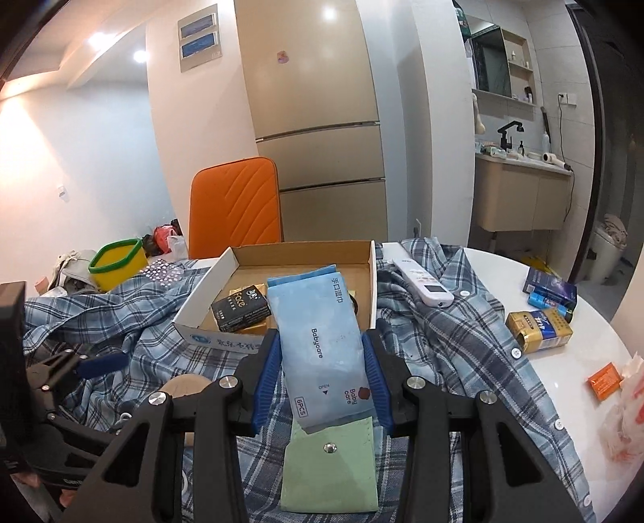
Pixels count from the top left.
### What's the z-distance of point (320,173) from the camera (inches)? Tell me briefly.
38.6 in, roughly.

### Is the camera more than 4 in away from point (356,433)? (Y/N)
Y

### how far point (473,365) from point (354,220)
(in inches) Tell me briefly.
Straight line: 37.6 in.

### For the log: distance between point (318,208) and point (195,76) (inches)? Answer in a sentence.
The distance is about 51.7 in.

### What's farther from the viewpoint: point (362,139) or point (354,220)? Answer in a sentence.
My answer is point (354,220).

### From the viewpoint of this shot, is point (195,76) under 77 in away? (Y/N)
Y

